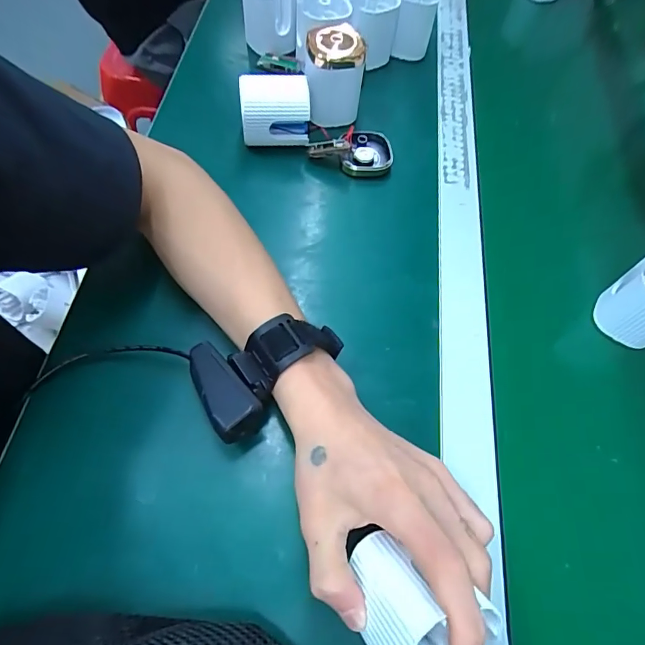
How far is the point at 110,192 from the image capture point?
28.4cm

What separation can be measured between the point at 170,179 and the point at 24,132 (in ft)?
0.320

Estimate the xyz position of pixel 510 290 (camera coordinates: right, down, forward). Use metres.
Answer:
(0.512, -0.085, 1.167)

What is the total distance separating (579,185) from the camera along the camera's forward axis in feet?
3.128

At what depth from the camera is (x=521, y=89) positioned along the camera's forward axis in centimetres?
82.3

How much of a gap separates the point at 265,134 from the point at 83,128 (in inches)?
7.38

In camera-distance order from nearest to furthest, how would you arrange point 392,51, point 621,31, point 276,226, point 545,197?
point 276,226 → point 392,51 → point 621,31 → point 545,197

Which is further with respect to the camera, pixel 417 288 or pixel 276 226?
pixel 276 226

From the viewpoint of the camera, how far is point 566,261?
105.9cm

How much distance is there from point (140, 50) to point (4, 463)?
780 mm

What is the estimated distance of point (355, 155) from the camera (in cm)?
44.5

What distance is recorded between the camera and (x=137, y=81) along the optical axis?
90.2 centimetres

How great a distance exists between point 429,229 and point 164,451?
28.9 centimetres

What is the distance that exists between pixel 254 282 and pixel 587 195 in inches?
36.69

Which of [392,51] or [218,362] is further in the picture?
[392,51]

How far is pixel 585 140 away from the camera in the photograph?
34.93 inches

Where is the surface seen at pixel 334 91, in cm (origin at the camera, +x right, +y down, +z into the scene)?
(1.3, -23.6, 45.8)

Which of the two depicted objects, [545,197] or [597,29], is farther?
[545,197]

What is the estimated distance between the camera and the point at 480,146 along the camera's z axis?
94.2 cm

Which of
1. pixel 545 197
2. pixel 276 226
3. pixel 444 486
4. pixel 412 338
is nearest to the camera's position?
pixel 444 486

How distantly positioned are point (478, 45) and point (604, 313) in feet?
1.898

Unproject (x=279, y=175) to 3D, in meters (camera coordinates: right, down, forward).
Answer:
(-0.041, -0.146, 0.444)

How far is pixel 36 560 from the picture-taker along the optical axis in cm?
27.4
